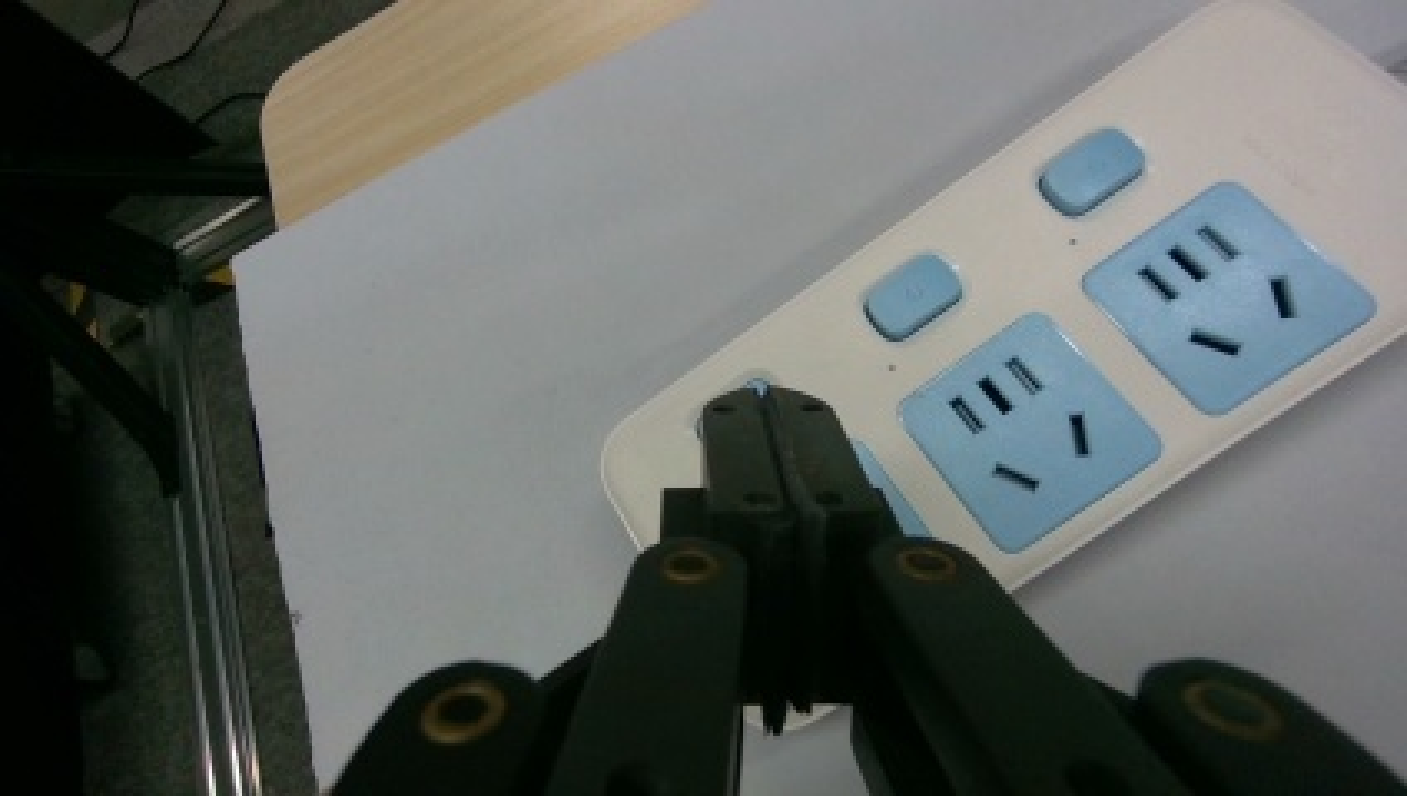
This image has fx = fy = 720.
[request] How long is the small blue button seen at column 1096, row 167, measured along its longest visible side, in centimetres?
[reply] 1.9 centimetres
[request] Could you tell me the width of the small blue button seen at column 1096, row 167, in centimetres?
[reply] 1.1 centimetres
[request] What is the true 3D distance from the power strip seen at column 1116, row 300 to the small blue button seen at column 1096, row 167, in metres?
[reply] 0.027 metres
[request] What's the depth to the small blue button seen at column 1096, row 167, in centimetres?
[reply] 13.9 centimetres
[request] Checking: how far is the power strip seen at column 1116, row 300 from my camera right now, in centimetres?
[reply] 13.3 centimetres
